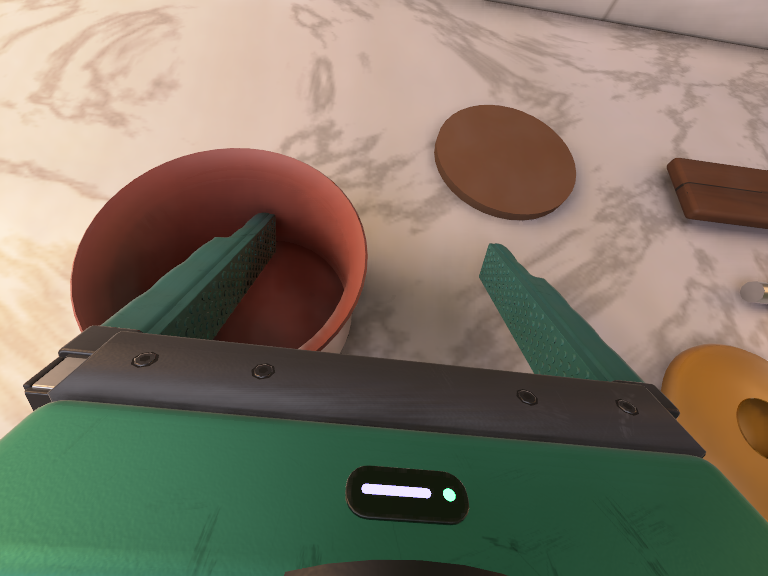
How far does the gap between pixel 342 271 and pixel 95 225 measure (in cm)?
11.4

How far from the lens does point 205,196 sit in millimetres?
174

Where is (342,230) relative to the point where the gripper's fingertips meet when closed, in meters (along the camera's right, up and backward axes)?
(-0.019, 0.002, 0.045)

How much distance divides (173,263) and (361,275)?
0.382 ft

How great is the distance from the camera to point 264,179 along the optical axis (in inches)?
6.78

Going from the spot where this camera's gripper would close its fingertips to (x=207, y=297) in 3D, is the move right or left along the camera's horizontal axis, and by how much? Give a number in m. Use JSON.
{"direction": "left", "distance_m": 0.062}

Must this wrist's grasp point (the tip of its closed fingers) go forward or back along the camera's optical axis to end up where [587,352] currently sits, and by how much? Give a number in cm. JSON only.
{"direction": "back", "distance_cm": 9.3}

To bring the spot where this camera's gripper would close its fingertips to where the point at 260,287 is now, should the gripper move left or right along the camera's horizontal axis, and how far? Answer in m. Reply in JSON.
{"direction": "left", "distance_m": 0.077}

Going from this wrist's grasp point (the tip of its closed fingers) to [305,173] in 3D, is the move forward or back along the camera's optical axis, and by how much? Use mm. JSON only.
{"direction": "back", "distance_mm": 43}

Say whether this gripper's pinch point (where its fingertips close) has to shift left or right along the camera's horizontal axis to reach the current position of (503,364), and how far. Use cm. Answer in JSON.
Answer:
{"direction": "right", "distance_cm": 7.7}

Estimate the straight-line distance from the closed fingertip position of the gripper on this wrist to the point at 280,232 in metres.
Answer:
0.07

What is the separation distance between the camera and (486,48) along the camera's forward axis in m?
0.35

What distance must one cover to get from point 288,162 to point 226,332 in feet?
0.34

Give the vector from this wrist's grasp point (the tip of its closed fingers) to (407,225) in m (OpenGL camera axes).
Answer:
(0.019, 0.021, -0.041)

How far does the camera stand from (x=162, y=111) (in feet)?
0.87

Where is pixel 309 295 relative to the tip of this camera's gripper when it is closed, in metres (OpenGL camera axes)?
(-0.046, -0.030, -0.006)

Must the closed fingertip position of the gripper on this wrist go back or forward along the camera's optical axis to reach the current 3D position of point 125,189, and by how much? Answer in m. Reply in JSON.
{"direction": "back", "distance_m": 0.060}

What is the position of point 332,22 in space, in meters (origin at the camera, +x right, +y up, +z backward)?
(-0.052, 0.269, -0.338)

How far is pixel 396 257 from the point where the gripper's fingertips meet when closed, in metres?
0.03

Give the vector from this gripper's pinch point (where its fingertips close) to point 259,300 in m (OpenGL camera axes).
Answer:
(-0.076, -0.033, -0.001)
